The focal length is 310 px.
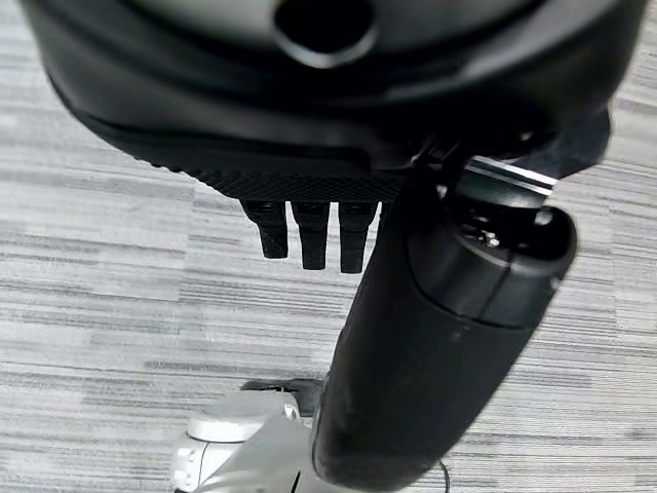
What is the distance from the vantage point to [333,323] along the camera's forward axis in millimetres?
638

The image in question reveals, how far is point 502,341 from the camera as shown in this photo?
0.062 m

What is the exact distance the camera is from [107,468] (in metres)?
0.556

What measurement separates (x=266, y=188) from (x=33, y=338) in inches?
29.88

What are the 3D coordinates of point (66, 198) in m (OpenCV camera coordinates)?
(-0.548, -0.116, 0.612)

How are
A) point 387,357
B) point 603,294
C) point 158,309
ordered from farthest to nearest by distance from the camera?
point 603,294, point 158,309, point 387,357

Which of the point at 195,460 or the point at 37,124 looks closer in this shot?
the point at 195,460

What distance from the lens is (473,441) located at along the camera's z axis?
2.159 feet

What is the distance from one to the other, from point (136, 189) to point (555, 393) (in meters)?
0.993

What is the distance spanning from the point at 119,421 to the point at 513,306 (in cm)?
73.6

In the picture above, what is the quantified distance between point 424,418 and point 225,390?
614 millimetres

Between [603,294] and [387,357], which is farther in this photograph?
[603,294]

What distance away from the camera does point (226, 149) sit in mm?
60

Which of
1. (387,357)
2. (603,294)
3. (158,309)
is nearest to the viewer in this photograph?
(387,357)

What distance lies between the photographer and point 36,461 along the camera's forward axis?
54.4cm

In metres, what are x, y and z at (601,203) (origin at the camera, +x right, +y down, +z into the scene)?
(0.639, -0.135, 0.788)

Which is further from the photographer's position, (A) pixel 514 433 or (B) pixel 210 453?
(A) pixel 514 433

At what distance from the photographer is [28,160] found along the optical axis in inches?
24.12

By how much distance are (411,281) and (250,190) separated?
0.175 feet

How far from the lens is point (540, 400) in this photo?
0.692m

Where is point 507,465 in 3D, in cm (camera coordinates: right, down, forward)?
(34.0, 43.6, 66.1)

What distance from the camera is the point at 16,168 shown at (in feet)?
1.995

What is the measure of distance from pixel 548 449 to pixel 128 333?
894 millimetres
